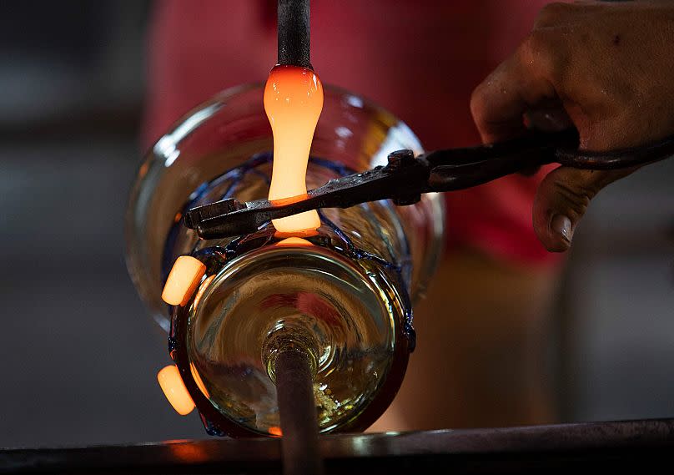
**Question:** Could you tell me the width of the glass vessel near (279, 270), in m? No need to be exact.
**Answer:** Around 0.13 meters, I'd say.

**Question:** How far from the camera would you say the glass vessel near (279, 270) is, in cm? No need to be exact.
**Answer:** Maybe 50 centimeters.

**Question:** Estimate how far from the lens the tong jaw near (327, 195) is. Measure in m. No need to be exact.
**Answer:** Close to 0.50 meters.

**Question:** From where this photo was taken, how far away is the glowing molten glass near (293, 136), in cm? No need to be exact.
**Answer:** The camera is 48 centimeters from the glowing molten glass near (293, 136).

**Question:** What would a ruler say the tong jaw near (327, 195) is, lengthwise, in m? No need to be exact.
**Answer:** Looks like 0.10 meters.

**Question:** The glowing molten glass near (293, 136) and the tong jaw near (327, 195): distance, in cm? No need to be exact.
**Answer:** Estimated: 3 centimeters.

